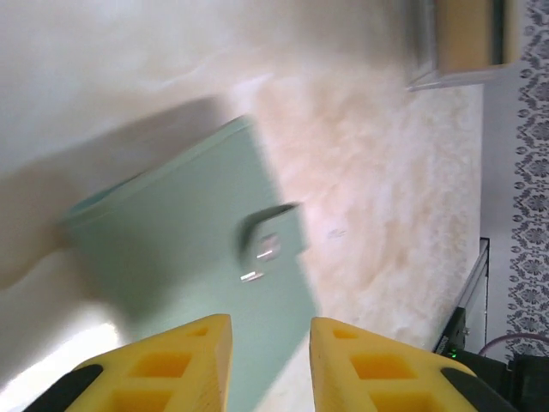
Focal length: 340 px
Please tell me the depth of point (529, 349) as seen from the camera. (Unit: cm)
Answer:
62.0
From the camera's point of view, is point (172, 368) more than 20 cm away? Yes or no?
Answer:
no
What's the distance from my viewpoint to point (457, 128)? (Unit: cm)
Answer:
40.0
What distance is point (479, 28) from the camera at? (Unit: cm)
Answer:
22.5
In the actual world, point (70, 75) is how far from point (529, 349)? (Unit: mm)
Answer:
811
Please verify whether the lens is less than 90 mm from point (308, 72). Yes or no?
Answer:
no
